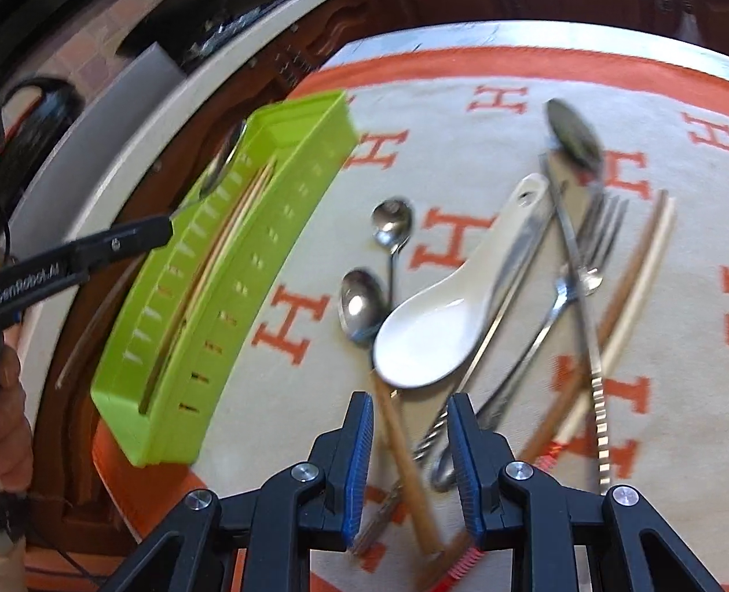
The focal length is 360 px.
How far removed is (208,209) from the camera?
29.3 cm

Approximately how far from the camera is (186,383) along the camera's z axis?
18.9 centimetres

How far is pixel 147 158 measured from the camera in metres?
0.37

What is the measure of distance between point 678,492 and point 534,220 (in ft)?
0.49

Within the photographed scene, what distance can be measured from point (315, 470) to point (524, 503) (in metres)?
0.05

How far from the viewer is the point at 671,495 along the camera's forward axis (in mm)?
85

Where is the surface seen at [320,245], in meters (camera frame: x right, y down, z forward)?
(-0.030, -0.034, 0.236)

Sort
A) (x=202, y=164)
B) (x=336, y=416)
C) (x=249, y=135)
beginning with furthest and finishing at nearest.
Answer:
(x=202, y=164) > (x=249, y=135) > (x=336, y=416)

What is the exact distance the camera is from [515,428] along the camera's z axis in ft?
0.43

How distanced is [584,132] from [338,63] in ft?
1.29

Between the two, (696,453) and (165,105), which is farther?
(165,105)

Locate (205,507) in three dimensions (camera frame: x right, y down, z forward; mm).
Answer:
(-37, 45, 63)

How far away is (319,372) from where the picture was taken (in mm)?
189

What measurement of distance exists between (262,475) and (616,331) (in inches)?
7.69

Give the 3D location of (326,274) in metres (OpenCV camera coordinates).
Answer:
(-0.024, -0.014, 0.221)

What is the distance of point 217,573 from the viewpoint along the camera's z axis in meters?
0.05

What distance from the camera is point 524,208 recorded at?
163mm

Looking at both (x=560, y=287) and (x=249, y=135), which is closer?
(x=560, y=287)

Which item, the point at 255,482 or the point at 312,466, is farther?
the point at 255,482

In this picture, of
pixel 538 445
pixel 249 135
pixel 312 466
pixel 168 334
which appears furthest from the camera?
pixel 249 135

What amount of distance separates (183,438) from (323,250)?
152mm

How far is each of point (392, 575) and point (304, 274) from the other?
0.18 metres

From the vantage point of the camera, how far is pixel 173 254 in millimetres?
273
